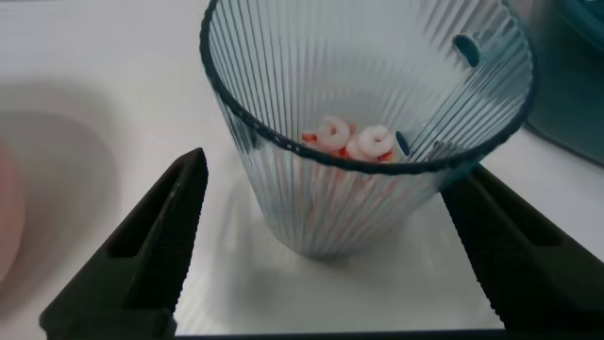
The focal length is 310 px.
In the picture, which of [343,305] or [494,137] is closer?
[494,137]

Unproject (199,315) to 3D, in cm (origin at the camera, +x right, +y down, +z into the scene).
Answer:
(-4.5, 6.8, 14.1)

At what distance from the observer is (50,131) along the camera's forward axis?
19.0 centimetres

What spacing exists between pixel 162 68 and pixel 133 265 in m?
0.186

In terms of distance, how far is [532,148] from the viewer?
19.1cm

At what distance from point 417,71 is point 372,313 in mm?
111

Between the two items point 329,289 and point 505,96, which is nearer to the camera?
point 505,96

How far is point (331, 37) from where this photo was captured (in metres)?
0.129

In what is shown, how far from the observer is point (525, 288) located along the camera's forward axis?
7.4cm

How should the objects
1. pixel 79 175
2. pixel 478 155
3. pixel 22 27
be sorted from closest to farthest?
1. pixel 478 155
2. pixel 79 175
3. pixel 22 27

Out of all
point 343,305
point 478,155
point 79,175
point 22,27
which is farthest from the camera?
point 22,27

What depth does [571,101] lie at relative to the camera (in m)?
0.151

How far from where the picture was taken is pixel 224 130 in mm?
193

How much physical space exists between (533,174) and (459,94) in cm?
11.8

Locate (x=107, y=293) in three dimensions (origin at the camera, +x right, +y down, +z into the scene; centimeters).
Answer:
(-4.1, 2.7, 6.5)

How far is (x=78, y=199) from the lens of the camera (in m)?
0.168

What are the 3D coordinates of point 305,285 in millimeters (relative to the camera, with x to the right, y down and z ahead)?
(4, 57, 149)

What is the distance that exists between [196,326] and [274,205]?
8.0 centimetres

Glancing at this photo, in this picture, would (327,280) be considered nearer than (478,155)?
No

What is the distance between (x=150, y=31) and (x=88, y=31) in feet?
0.161

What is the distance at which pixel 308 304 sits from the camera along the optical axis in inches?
5.69

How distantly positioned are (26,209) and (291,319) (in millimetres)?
154

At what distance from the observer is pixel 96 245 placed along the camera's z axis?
156 mm
